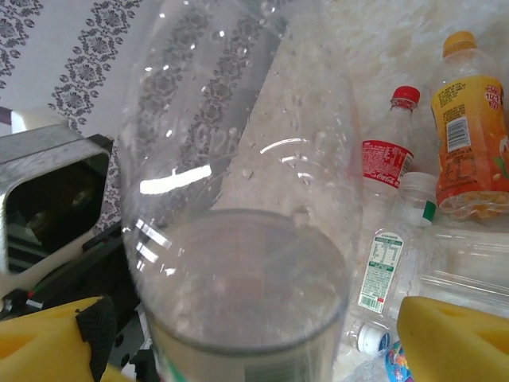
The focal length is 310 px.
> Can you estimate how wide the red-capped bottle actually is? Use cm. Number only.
5.8
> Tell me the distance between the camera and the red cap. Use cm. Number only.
36.9
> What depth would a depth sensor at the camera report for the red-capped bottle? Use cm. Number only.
34.9
